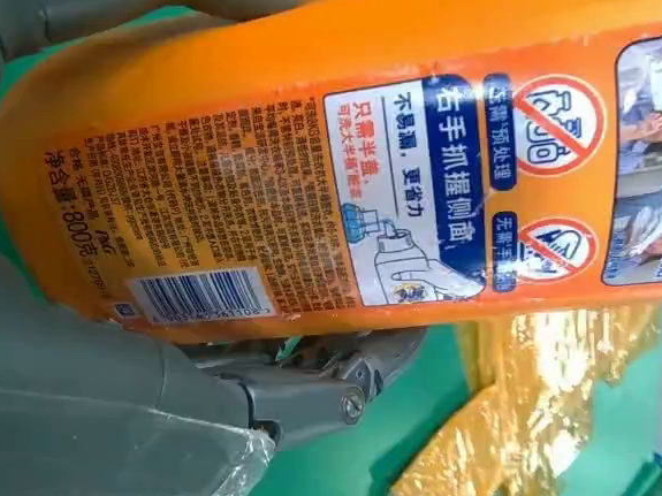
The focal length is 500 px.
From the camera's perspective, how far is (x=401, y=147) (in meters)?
0.089

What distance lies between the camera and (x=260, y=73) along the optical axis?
91mm

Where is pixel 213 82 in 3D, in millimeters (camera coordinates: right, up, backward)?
(-22, 31, -93)

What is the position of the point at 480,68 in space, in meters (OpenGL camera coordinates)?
(0.025, 0.030, -0.083)

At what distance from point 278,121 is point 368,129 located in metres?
0.017

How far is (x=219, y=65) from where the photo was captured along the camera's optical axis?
9.3 centimetres

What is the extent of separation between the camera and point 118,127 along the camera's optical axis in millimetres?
97

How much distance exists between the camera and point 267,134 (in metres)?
0.091

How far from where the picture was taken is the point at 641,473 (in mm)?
743

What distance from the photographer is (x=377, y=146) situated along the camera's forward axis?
8.9 cm

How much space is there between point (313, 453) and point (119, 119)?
0.253 meters

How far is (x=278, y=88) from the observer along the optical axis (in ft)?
0.293

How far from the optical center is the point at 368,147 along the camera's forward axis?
89 millimetres

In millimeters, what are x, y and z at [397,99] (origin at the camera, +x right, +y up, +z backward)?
(11, 25, -86)
